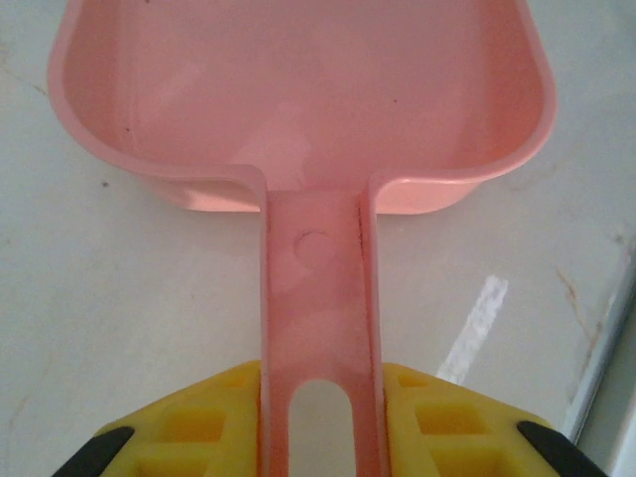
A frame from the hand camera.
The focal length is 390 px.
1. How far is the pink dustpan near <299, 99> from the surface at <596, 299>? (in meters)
0.125
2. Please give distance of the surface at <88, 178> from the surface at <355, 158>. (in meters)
0.091
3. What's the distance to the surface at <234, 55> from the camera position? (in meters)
0.144
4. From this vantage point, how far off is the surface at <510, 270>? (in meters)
0.133
